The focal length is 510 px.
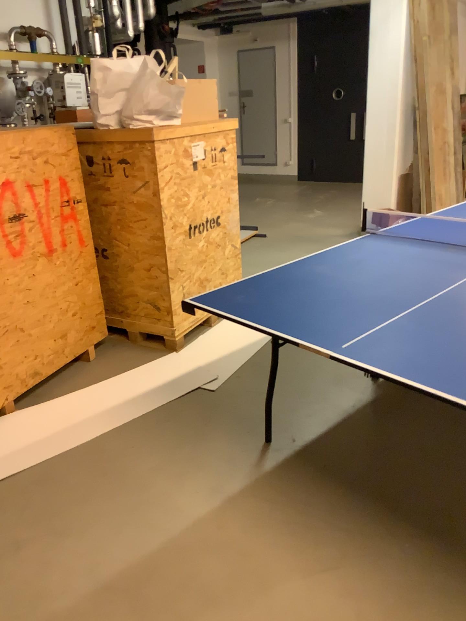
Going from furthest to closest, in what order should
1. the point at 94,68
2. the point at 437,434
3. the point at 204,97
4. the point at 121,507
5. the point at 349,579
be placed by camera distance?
the point at 204,97
the point at 94,68
the point at 437,434
the point at 121,507
the point at 349,579

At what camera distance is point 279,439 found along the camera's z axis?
2.41m

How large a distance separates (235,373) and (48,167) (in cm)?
154

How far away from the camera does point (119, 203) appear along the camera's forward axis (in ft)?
10.4

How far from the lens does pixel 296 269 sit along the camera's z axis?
7.78 ft

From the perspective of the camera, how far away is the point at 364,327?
1.74m

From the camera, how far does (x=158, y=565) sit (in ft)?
5.85

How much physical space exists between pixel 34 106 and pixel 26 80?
232 millimetres

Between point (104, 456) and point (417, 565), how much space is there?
1386 millimetres

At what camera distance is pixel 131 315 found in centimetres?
342

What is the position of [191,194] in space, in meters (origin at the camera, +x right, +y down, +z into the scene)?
(-0.26, -0.70, 3.28)

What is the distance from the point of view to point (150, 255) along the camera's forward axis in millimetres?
3182

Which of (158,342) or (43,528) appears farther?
(158,342)

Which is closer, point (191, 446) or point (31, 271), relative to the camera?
point (191, 446)

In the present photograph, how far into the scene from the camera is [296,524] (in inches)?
75.7

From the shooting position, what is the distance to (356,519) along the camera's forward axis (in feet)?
6.34

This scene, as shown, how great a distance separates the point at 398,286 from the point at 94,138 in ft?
6.55

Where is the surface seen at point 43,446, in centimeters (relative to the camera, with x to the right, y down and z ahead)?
(-90, 68, 244)

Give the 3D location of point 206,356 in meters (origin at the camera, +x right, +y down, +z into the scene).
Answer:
(-0.16, 0.33, 3.21)

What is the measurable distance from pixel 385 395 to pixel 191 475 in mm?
1143

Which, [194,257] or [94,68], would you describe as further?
[194,257]

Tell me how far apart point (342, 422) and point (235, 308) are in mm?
925

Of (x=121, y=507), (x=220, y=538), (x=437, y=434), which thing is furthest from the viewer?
(x=437, y=434)
